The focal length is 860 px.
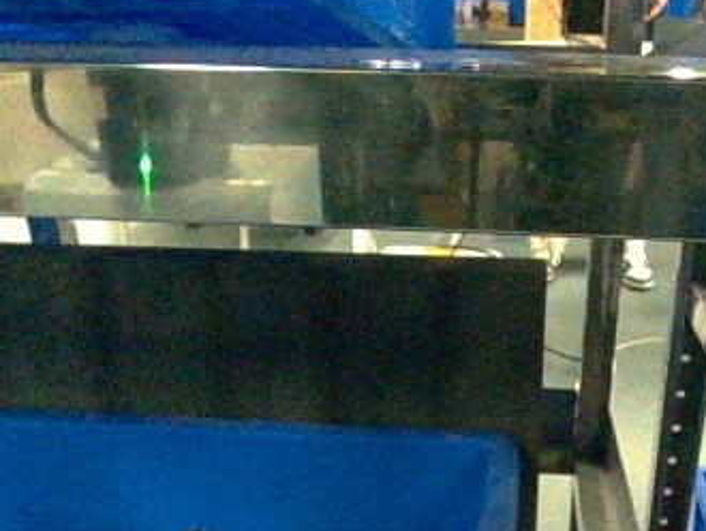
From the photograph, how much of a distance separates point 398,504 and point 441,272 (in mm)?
143

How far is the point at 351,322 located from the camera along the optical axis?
1.672ft

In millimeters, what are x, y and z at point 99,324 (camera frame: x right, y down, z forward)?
(-150, 37, 547)

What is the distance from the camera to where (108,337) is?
548 mm

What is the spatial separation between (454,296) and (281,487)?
158mm

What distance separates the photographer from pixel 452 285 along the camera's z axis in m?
0.492

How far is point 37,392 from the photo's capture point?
0.569m

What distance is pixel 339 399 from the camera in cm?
52.2

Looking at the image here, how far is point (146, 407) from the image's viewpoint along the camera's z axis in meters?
0.553

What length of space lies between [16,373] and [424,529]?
0.272m

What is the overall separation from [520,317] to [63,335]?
0.278 meters

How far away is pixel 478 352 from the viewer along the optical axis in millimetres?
496

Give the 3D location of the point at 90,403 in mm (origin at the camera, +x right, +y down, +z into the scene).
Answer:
(-161, 88, 562)

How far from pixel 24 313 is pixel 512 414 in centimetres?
30.1

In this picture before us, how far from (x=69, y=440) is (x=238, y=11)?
15.79 inches

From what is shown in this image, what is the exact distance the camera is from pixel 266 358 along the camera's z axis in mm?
527

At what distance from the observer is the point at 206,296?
52.7cm

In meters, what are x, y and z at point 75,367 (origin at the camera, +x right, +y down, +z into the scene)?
(-0.168, 0.064, 0.558)
